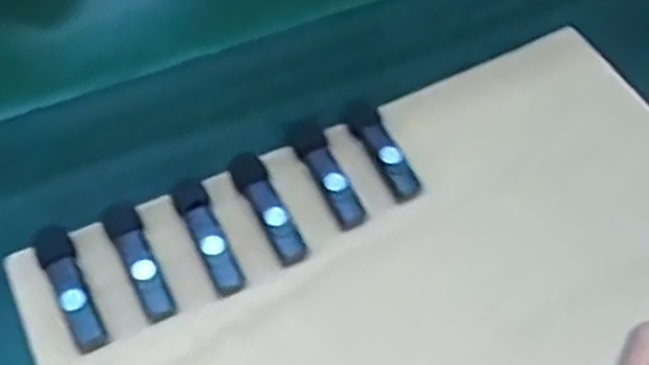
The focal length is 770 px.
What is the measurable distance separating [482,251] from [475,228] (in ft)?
0.039

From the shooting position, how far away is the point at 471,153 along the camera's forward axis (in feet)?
1.380

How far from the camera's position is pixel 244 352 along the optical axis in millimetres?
376

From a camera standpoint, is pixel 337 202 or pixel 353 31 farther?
pixel 353 31

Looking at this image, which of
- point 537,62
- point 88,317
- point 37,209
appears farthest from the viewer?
point 537,62

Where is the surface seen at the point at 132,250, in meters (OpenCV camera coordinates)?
(-0.094, 0.033, 0.374)

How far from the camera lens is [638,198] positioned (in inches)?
16.41

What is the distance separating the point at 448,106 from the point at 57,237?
0.218 metres

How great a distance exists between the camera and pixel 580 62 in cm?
45.2

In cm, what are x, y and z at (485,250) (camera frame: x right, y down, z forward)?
(8.1, 3.4, 40.3)

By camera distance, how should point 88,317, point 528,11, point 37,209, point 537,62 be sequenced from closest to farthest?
point 88,317
point 37,209
point 537,62
point 528,11

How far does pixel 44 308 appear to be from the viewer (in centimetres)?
36.1

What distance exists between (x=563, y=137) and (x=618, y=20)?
0.122m

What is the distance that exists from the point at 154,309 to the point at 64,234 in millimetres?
60

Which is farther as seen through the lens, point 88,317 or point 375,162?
point 375,162

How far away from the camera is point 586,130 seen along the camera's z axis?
43.2 centimetres

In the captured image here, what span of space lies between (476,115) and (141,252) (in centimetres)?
19.6

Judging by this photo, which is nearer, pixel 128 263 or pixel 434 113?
pixel 128 263

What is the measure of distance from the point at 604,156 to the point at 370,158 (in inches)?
4.95

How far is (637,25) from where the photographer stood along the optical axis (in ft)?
1.639

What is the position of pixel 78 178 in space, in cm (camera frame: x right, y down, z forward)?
(-13.0, -0.2, 40.2)

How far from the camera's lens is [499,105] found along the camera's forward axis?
43.7 cm

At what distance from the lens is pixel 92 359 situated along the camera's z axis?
35.8cm
